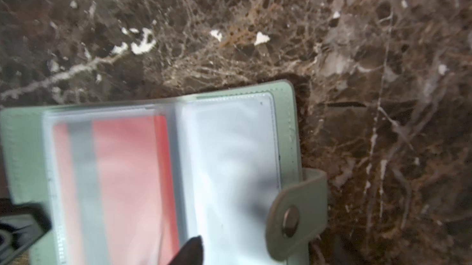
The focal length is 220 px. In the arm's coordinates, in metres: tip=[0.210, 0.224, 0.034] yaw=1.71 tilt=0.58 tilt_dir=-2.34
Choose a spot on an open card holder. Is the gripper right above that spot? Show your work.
Open card holder: pixel (24, 159)
Going straight down, the gripper lands at: (280, 223)
Offset right in the image: about -0.122 m
Offset up in the image: about 0.034 m
Image right, in the arm's axes = (cos(yaw), sin(yaw)) = (cos(1.71), sin(1.71)) = (-0.139, 0.990)
Image up, in the arm's axes = (-sin(yaw), cos(yaw)) = (-0.990, -0.139)
Move = offset right * image right + offset up * image up = -0.122 * (-0.139, 0.990) + 0.034 * (-0.990, -0.139) = (-0.017, -0.126) m
New position = tip + move = (0.210, 0.224) + (-0.017, -0.126) = (0.193, 0.098) m
Distance to move = sqrt((-0.017)^2 + (-0.126)^2) = 0.127 m
Lined up (within 0.02 m)? 0.127 >= 0.02, so no
